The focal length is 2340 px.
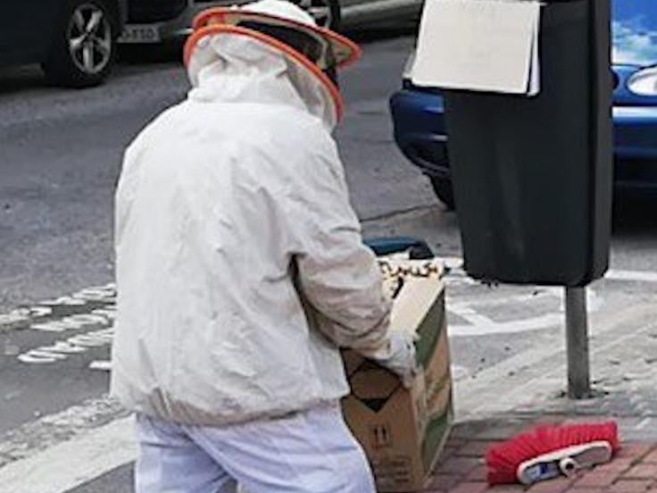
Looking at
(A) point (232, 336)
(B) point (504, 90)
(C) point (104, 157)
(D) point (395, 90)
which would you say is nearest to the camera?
(A) point (232, 336)

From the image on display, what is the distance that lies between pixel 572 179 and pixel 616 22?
447cm

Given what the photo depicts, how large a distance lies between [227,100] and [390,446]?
120 centimetres

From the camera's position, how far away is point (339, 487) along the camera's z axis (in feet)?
17.7

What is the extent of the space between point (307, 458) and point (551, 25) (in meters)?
1.75

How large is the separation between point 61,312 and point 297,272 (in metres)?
4.06

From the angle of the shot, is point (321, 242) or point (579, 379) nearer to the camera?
point (321, 242)

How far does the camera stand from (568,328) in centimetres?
702

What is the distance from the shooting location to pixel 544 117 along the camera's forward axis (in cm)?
661

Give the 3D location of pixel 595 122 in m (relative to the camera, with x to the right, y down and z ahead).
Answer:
(0.75, -0.35, 6.65)

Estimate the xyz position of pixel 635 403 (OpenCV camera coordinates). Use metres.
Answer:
(0.91, 0.47, 7.03)

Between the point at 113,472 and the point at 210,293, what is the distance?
1.86 metres

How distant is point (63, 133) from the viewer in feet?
46.8

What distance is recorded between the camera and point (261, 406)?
207 inches

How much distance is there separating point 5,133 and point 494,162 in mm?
8048

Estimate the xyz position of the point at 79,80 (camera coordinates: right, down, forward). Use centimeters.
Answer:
(-173, -115, 1629)

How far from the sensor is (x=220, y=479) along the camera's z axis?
5.50m

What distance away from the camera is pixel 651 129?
1035cm

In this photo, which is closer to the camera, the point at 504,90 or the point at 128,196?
the point at 128,196

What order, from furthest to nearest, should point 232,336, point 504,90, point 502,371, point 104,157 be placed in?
point 104,157 > point 502,371 > point 504,90 > point 232,336

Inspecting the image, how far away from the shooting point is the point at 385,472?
6.18 m

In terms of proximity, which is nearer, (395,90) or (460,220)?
(460,220)

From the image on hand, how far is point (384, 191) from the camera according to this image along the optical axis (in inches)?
472
